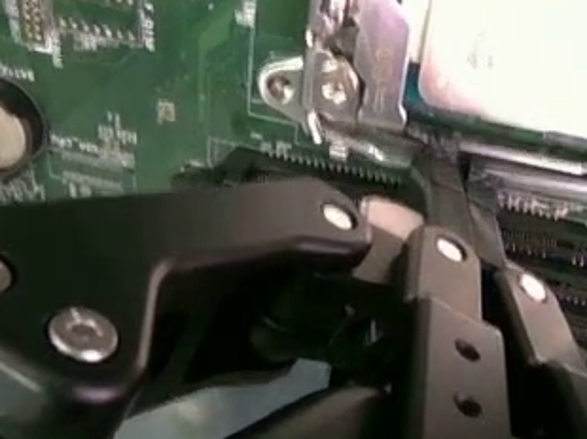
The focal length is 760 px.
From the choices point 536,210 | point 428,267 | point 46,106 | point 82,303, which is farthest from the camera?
point 46,106

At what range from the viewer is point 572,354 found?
4.21 inches

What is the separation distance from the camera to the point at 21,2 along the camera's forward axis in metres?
0.165

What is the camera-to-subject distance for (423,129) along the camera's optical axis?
147 millimetres

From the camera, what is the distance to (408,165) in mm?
155

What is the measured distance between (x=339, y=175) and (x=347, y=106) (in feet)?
0.065

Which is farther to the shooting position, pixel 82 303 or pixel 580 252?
pixel 580 252

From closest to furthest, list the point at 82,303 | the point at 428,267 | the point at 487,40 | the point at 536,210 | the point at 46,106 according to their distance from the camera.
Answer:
the point at 82,303 < the point at 428,267 < the point at 487,40 < the point at 536,210 < the point at 46,106

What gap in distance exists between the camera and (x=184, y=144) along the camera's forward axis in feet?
0.563

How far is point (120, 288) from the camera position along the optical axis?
0.081m

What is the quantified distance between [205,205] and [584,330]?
0.104 meters

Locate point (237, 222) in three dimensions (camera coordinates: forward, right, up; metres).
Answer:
(0.100, -0.007, 0.000)

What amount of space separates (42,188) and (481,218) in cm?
10.8

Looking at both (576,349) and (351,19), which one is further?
(351,19)

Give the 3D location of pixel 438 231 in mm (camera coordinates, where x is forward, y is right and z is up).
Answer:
(119, 23, -2)

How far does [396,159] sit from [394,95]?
0.054 feet

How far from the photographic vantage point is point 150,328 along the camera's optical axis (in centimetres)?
7.9

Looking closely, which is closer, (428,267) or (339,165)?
(428,267)

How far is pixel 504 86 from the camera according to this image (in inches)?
5.31

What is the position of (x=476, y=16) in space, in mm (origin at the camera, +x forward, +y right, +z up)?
(130, 32, 36)

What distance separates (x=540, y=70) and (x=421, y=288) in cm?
5.4

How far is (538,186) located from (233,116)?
6.6 centimetres

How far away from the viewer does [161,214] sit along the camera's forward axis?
0.096 meters
